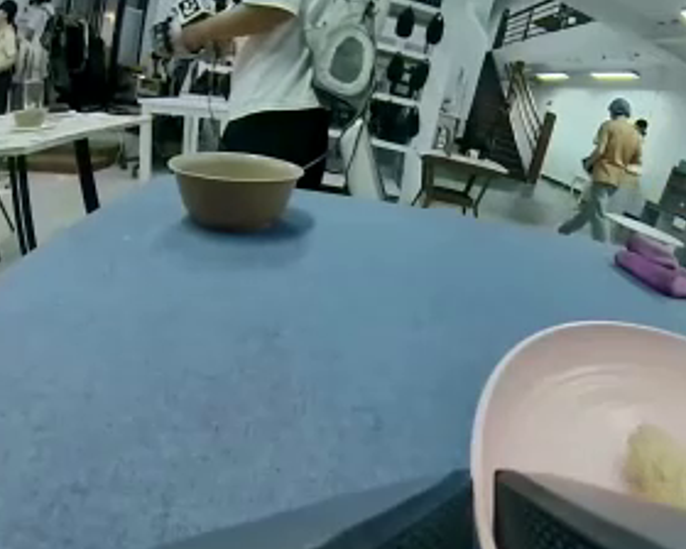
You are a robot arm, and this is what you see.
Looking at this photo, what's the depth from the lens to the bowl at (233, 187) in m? ~0.30 metres
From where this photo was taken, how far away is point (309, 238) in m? ~0.33 metres
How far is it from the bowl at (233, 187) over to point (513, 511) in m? ~0.28 metres
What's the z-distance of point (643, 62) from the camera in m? ~3.18 metres
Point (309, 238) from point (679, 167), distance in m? ~4.64 metres
